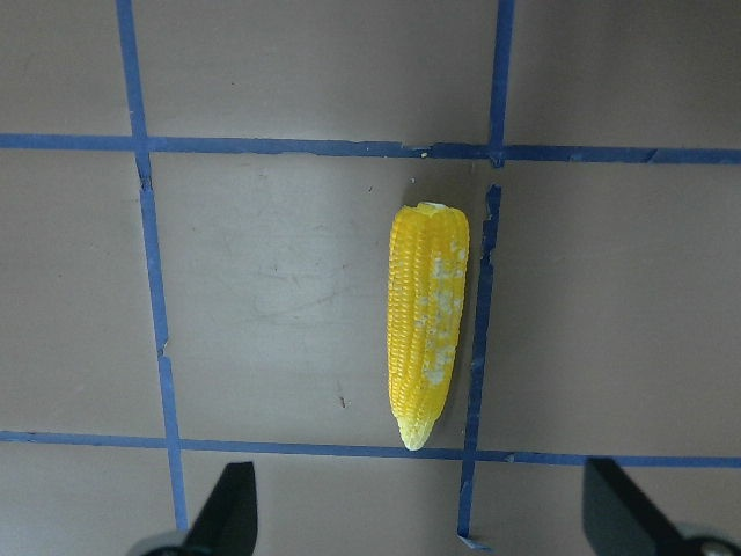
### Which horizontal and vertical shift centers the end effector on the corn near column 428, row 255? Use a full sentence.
Before approaching the corn, the arm must first move 0.022 meters to the right and 0.054 meters up.

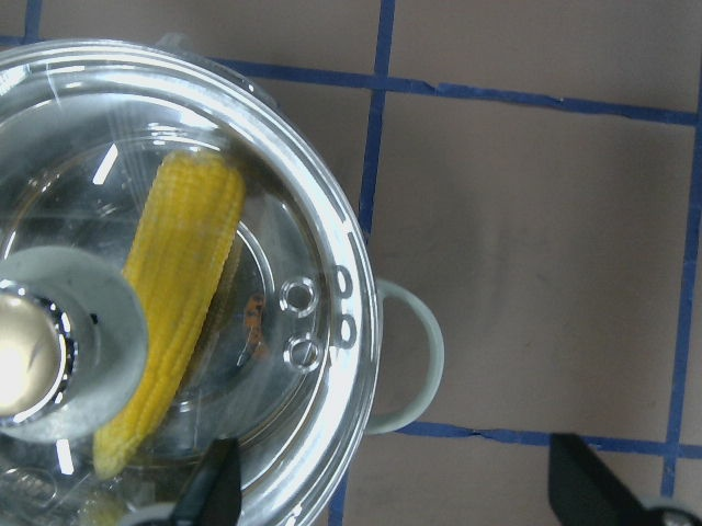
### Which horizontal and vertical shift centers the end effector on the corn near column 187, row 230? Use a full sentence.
Before approaching the corn near column 187, row 230, the arm must first move 0.097 meters to the left and 0.066 meters up.

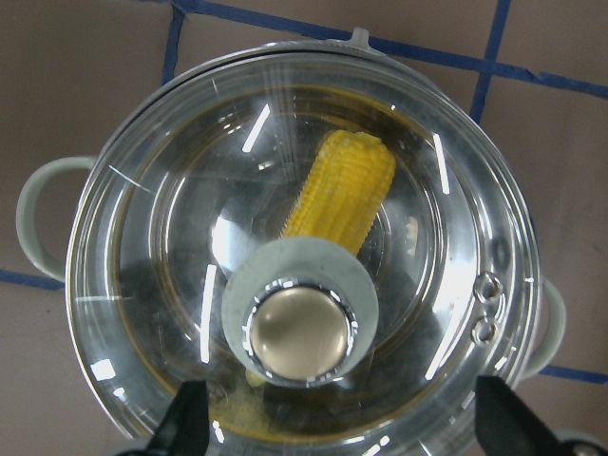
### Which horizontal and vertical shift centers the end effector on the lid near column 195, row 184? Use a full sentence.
Before approaching the lid, the arm must first move 0.090 meters to the left and 0.075 meters up.

